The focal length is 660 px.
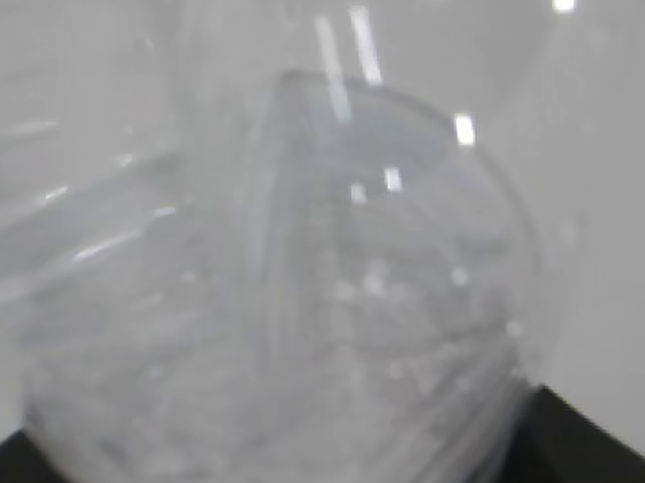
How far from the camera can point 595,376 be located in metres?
0.302

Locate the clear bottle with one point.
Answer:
(276, 323)

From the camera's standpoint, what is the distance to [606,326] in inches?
11.77

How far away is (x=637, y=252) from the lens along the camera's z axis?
0.294m

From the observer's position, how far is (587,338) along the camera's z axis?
0.302m
